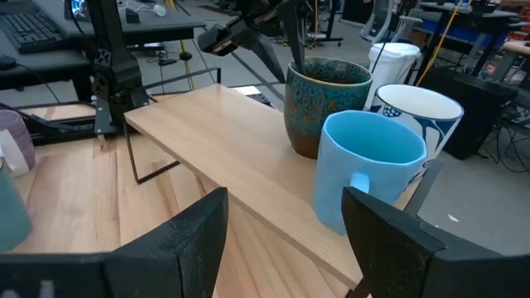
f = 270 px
Which of the image's two halves, right or left, should you print if you want the green mug at 15,222 out of the print?
right
Where would you grab the blue-patterned white mug at 412,104, its left or right side, to pull it in toward the middle of the image?
left
Which side of the green mug at 15,222 do I put my fingers on to slide it closer to the gripper, right or left, in the camera view?
left
Using clock directions with 12 straight ahead, is the blue-patterned white mug at 412,104 nearer 3 o'clock or 9 o'clock for someone in front of the camera facing it?
9 o'clock
